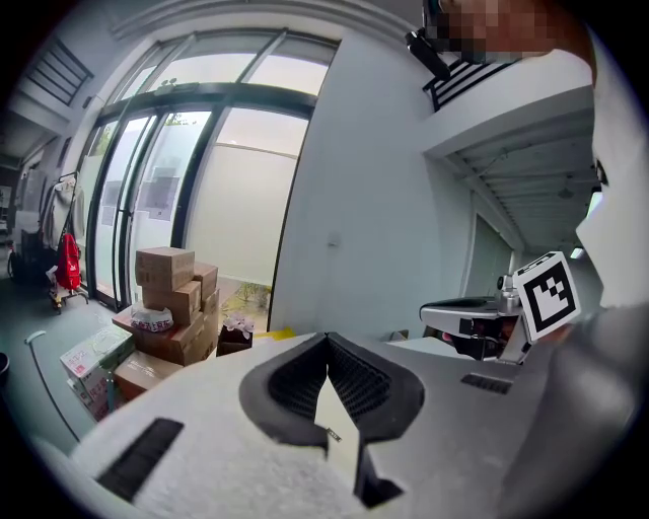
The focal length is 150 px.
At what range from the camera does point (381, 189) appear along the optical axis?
1191mm

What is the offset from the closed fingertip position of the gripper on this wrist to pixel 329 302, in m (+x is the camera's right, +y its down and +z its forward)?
(0.030, 0.291, 1.047)

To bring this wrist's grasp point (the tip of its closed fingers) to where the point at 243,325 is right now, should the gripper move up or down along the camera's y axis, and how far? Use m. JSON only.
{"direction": "down", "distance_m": 0.160}

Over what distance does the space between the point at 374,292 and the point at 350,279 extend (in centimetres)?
26.8

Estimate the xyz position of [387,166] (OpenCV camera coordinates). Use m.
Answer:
(0.569, -0.820, 1.192)

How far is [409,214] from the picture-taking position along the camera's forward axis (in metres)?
1.29

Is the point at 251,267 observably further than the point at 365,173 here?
Yes

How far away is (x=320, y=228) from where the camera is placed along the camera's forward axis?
1.09m

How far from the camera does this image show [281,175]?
1287 millimetres

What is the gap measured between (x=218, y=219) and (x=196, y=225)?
229 mm

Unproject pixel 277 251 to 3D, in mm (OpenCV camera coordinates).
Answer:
(-406, -55, 1293)

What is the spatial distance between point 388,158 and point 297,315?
1560mm

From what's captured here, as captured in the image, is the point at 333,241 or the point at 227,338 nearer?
the point at 227,338

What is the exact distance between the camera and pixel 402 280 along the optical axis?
4.342ft

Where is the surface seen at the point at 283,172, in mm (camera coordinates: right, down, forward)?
(-378, -795, 1289)

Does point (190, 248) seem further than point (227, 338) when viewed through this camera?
Yes

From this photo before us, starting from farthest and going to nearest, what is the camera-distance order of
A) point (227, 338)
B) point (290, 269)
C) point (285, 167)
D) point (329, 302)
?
point (285, 167) → point (329, 302) → point (290, 269) → point (227, 338)

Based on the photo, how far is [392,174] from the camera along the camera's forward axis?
121.1 centimetres

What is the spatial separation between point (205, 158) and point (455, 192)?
2.78 meters

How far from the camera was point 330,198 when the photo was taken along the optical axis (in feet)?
3.57

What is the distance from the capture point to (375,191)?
3.867 ft

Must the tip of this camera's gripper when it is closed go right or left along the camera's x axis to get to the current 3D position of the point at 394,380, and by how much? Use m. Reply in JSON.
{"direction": "right", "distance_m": 0.023}

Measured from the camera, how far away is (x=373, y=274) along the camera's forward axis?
123.6 cm

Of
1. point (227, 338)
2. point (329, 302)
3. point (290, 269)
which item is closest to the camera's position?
point (227, 338)

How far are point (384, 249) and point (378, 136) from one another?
106.1 centimetres

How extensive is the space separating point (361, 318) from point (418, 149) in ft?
5.96

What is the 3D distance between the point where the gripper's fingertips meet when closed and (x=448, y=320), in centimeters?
15.0
